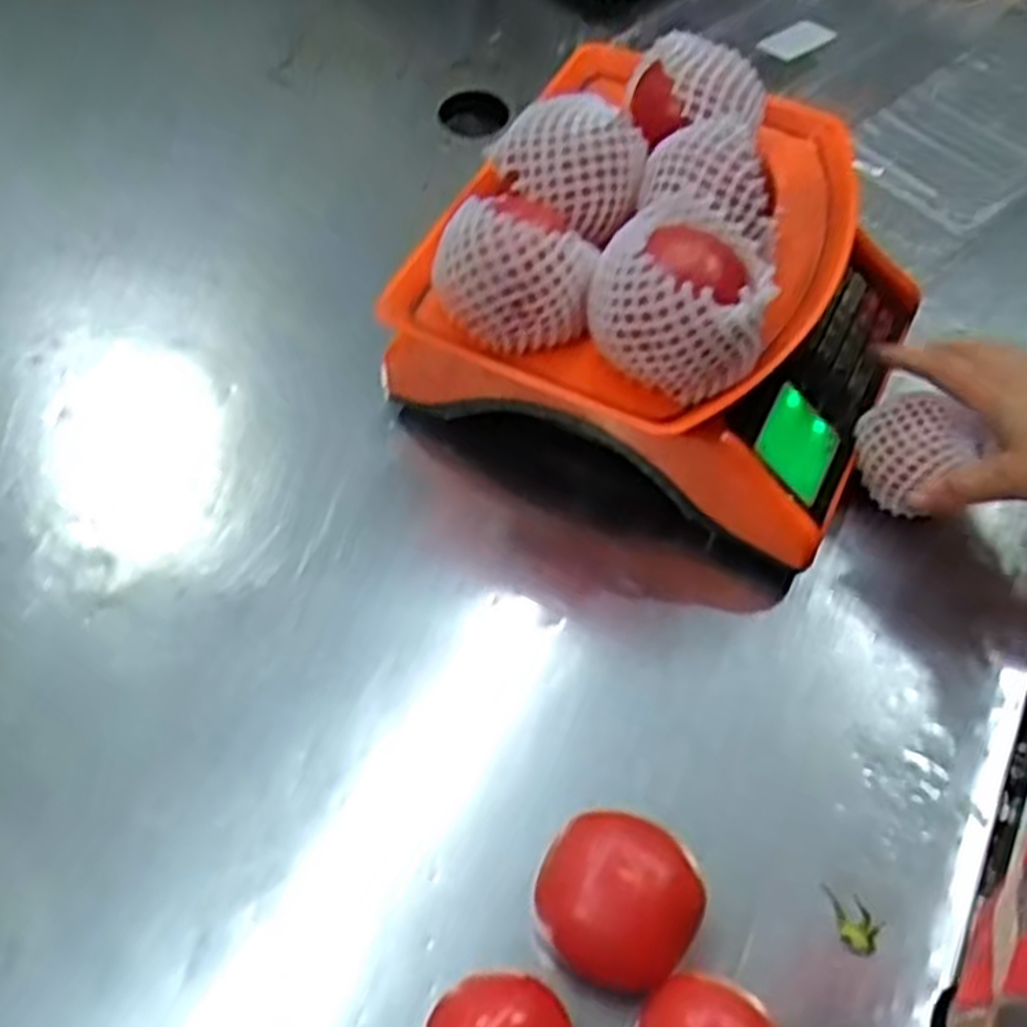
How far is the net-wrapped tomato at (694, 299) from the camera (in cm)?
53.5
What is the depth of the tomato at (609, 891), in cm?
48.8
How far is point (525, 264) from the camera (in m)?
0.506
